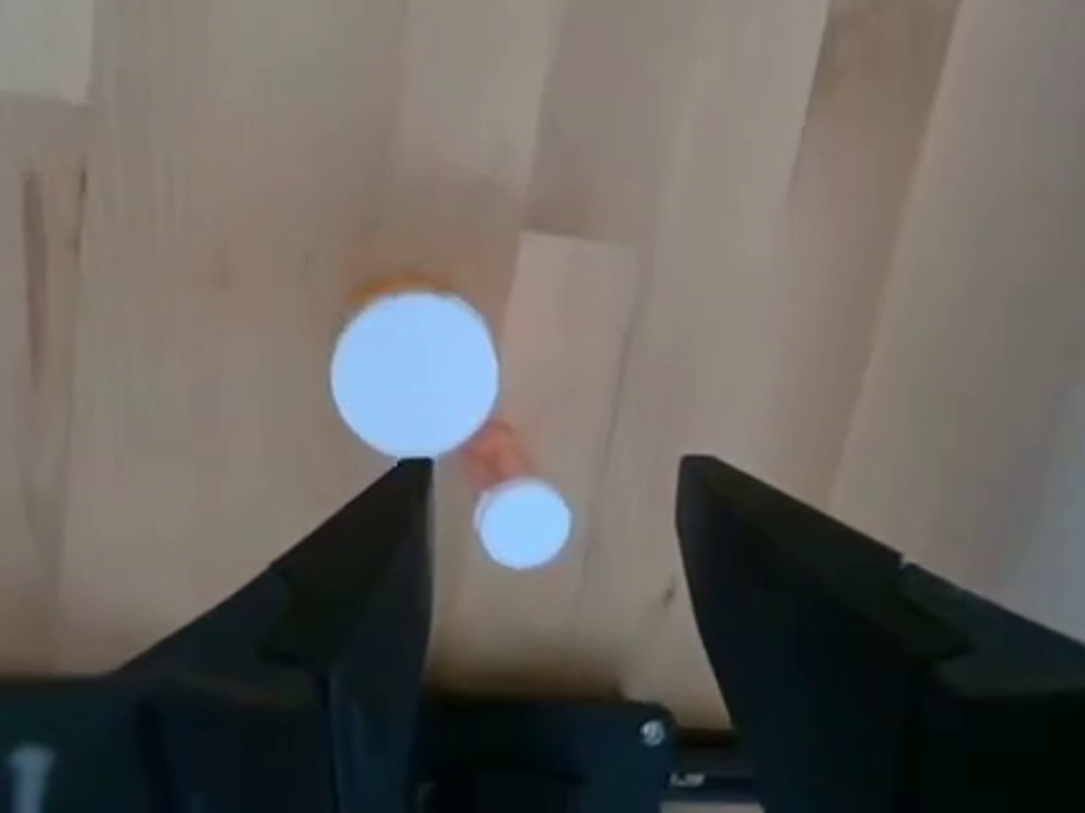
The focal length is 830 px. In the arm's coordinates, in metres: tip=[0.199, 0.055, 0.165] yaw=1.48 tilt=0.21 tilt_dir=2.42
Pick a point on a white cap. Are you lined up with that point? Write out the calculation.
White cap: at (413, 355)
Spot straight below the gripper: (467, 339)
Gap right in the image ≈ -0.015 m
Gap up in the image ≈ -0.004 m
Image right, in the arm's axes = (cos(yaw), sin(yaw)) = (cos(1.48), sin(1.48)) = (0.091, 0.996)
Image up, in the arm's axes = (-sin(yaw), cos(yaw)) = (-0.996, 0.091)
Move = gap right × image right + gap up × image up = -0.015 × (0.091, 0.996) + (-0.004) × (-0.996, 0.091) = (0.003, -0.015) m
Target = tip + move = (0.199, 0.055) + (0.003, -0.015) = (0.202, 0.040) m
Distance to move = √(0.003² + (-0.015)²) = 0.015 m
Lined up (within 0.02 m)? 0.015 < 0.02, so yes
